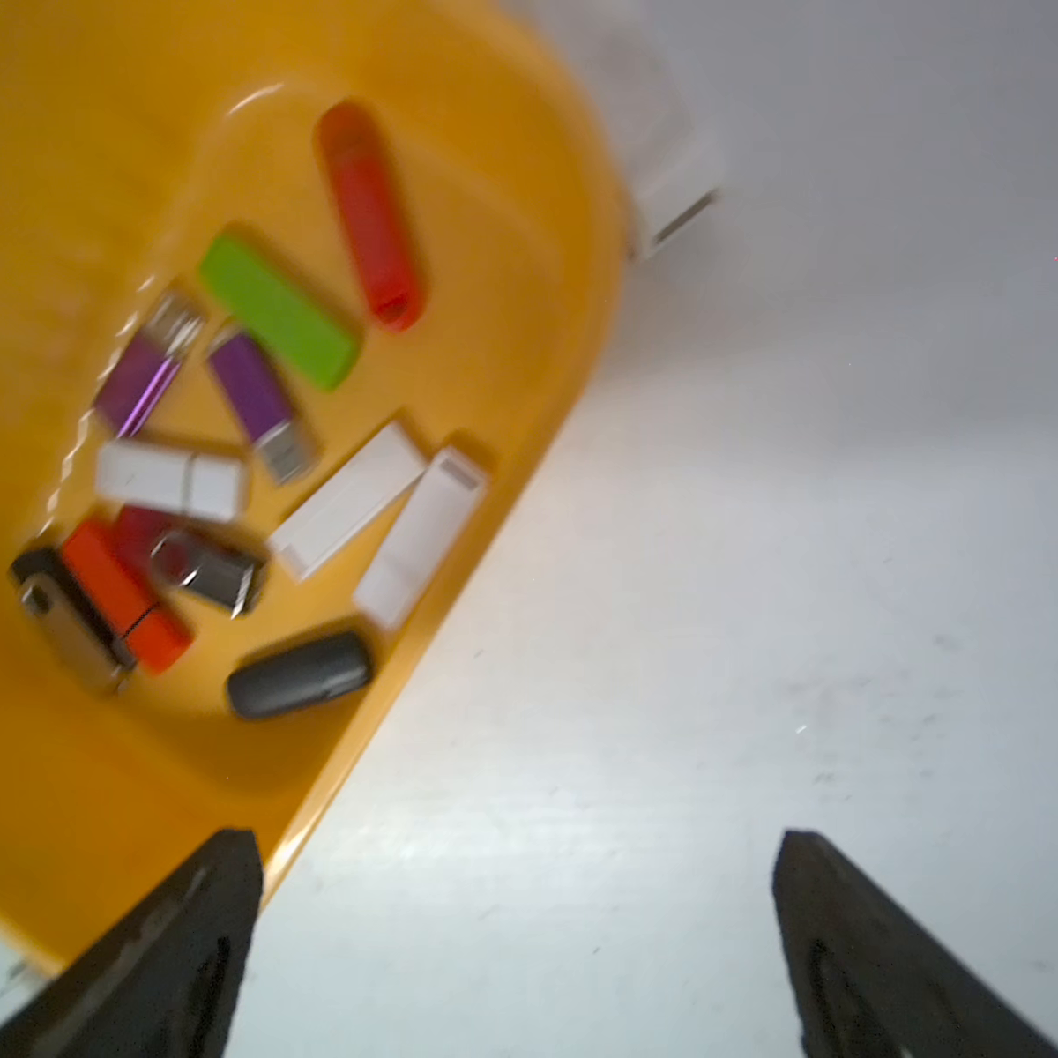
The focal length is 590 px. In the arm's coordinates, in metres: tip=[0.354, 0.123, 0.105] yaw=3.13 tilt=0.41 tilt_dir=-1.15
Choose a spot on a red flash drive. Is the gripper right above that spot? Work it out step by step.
Red flash drive: at (349, 141)
Where the gripper would land: (555, 667)
Gap right in the picture ≈ -0.060 m
Gap up in the picture ≈ 0.147 m
Picture right, in the arm's axes = (cos(yaw), sin(yaw)) = (cos(3.13), sin(3.13)) = (-1.000, 0.012)
Picture up, in the arm's axes = (-sin(yaw), cos(yaw)) = (-0.012, -1.000)
Move = gap right × picture right + gap up × picture up = -0.060 × (-1.000, 0.012) + 0.147 × (-0.012, -1.000) = (0.058, -0.148) m
New position = tip + move = (0.354, 0.123) + (0.058, -0.148) = (0.412, -0.025) m
Length of the move = √(0.058² + (-0.148)²) = 0.159 m
Lined up (within 0.02 m)? 0.159 ≥ 0.02, so no
